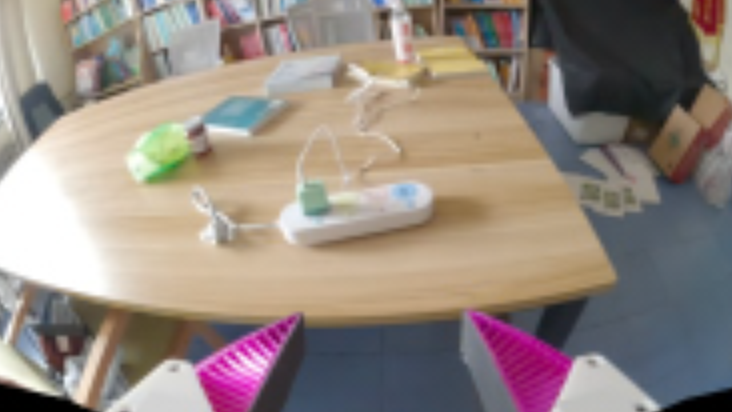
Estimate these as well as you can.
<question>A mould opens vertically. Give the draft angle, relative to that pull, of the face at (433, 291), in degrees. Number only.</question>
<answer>90</answer>
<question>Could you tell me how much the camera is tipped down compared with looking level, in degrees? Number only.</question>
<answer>41</answer>
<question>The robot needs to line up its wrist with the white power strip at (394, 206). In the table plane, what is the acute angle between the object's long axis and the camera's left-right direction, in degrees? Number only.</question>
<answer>7</answer>
